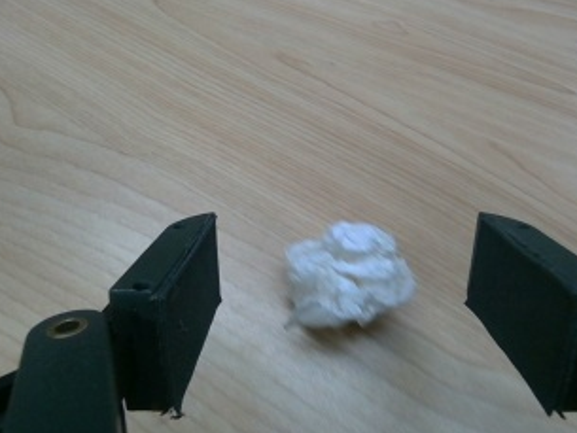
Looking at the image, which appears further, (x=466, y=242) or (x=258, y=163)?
(x=258, y=163)

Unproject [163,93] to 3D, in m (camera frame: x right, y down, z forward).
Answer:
(-0.060, -0.059, 0.200)

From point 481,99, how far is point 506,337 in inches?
5.69

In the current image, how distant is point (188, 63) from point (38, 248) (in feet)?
0.37

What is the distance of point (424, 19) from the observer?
0.750 feet

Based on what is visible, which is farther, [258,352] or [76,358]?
[258,352]

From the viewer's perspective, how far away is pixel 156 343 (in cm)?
6.8

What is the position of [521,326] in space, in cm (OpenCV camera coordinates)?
(4.7, 2.2, 8.0)

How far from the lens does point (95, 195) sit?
170 mm

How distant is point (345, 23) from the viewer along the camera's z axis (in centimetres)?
22.7

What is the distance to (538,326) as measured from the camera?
2.96 inches

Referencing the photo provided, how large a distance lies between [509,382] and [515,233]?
6.9 centimetres

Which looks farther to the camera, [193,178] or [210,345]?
[193,178]

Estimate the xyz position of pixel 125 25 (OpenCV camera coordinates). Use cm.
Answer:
(-8.9, -10.6, 23.0)

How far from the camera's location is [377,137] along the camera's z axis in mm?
182

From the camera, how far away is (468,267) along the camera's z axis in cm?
14.9

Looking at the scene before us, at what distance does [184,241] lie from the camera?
0.09 metres

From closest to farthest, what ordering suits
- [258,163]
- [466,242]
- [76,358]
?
1. [76,358]
2. [466,242]
3. [258,163]

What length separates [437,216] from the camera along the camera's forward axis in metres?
0.16

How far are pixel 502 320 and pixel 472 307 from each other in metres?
0.01

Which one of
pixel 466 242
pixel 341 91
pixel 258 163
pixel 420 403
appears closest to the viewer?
pixel 420 403

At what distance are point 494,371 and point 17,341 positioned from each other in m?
0.16
